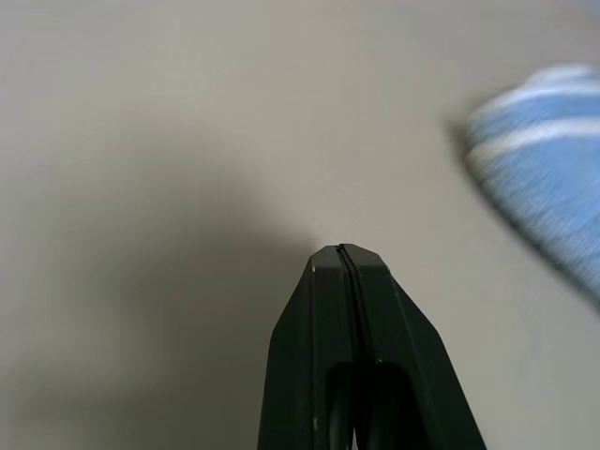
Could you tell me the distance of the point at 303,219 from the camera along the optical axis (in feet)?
0.427

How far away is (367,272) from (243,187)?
0.071 m

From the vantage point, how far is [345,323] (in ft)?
0.205

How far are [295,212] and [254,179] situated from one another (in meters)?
0.020

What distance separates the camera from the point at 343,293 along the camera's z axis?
6.8cm

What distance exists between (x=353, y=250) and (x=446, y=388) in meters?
0.034

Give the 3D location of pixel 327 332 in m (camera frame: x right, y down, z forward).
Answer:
(0.005, 0.017, 0.061)

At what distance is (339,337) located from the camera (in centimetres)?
6.0

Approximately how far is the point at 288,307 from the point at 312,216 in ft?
0.220

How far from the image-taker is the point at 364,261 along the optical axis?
7.6 centimetres

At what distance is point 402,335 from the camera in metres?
0.061

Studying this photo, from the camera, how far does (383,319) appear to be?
0.063 metres

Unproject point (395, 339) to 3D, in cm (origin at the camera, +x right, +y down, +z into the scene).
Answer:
(1.5, 1.9, 6.0)

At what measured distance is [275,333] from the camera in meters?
0.064

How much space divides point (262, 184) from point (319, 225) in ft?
0.084

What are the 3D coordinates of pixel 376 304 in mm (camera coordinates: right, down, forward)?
(13, 14, 65)

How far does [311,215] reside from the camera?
0.133 m

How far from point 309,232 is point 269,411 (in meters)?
0.078
